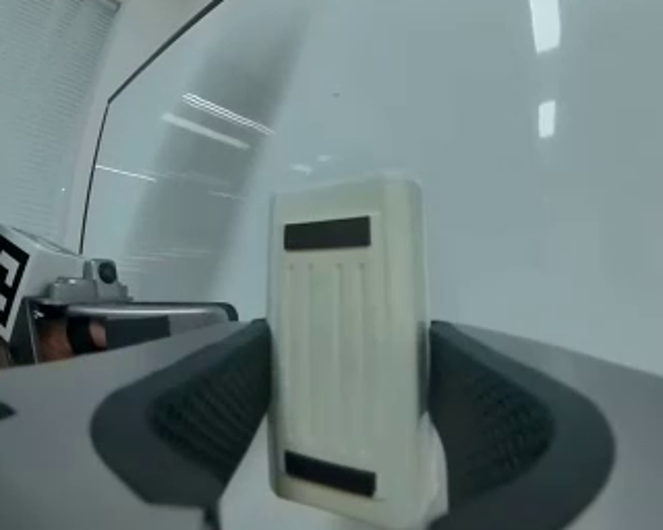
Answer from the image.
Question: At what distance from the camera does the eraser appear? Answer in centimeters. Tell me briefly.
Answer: Estimated at 11.1 centimeters.

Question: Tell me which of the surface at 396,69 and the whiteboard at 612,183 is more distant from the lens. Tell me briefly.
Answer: The surface at 396,69.

